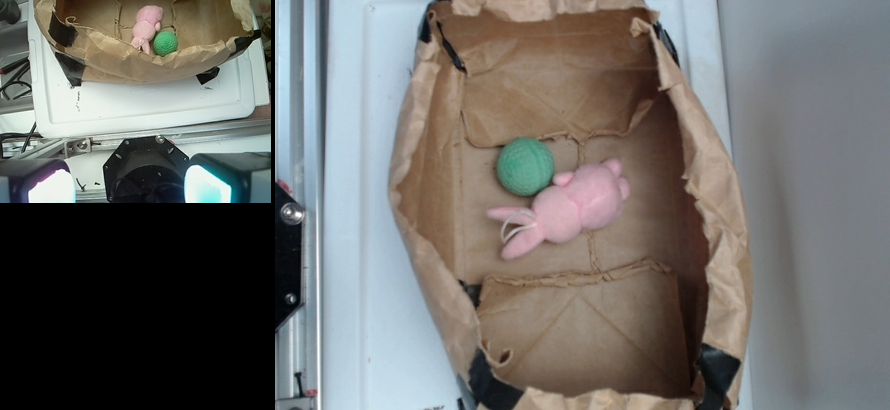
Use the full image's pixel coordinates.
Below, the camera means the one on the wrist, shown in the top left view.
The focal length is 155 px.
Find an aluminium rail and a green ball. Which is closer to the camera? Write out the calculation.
Aluminium rail: pixel (169, 138), depth ≈ 28.7 cm
Green ball: pixel (165, 44), depth ≈ 24.5 cm
Compare the depths: 24.5 < 28.7
Answer: green ball
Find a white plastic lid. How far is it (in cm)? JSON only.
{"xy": [146, 107], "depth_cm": 28.5}
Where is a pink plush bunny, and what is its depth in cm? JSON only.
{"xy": [147, 25], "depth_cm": 24.1}
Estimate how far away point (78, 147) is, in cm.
29.3
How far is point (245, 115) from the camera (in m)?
0.271
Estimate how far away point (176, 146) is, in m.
0.290
